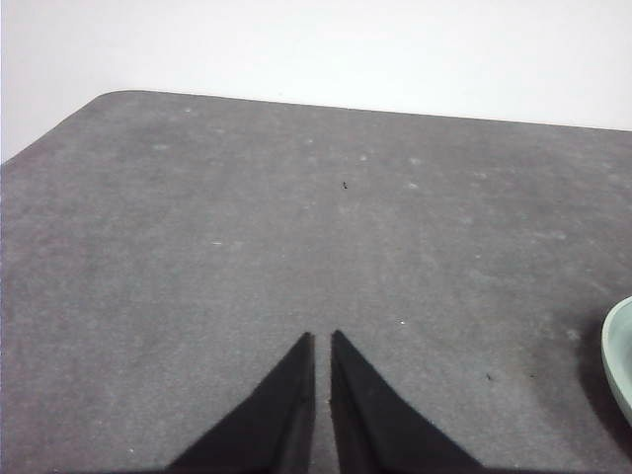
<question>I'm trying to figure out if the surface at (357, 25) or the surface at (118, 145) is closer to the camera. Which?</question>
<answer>the surface at (118, 145)</answer>
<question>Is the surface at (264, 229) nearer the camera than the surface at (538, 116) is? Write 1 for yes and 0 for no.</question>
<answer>1</answer>
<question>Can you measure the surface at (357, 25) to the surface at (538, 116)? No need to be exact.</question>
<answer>about 0.33 m</answer>
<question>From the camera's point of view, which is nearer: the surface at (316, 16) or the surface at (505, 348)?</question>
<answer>the surface at (505, 348)</answer>
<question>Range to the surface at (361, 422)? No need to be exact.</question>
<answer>about 0.08 m</answer>
